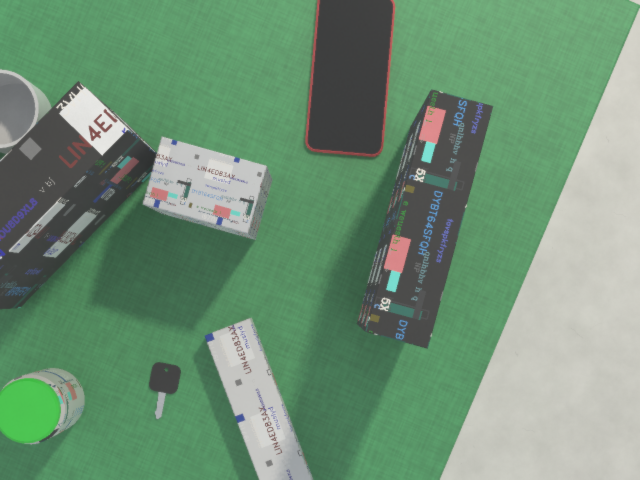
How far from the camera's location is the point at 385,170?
149.3 centimetres

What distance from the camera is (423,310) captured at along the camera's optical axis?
1.210 meters

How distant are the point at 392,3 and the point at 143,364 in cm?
41.5

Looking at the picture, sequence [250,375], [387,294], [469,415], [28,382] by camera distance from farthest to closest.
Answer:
1. [469,415]
2. [250,375]
3. [28,382]
4. [387,294]

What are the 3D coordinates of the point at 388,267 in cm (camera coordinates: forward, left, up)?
(121.1, -5.3, -2.1)

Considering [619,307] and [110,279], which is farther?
[619,307]

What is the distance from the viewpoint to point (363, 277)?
149.0cm

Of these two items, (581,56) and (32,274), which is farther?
(581,56)

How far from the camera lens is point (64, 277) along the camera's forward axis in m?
1.490

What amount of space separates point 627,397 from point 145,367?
0.912m

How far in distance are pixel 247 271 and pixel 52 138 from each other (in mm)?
330

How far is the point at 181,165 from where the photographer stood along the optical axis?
1328mm

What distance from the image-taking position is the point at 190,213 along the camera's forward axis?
132.6 centimetres

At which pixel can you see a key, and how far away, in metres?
(164, 382), 1.483 metres

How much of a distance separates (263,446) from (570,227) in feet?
2.834

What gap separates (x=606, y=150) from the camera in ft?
7.172

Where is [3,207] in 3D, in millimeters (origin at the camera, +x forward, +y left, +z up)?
(1208, 243, 25)

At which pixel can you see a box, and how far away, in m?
[208, 188], 1.327 m

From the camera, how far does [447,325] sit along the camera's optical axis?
4.883 ft
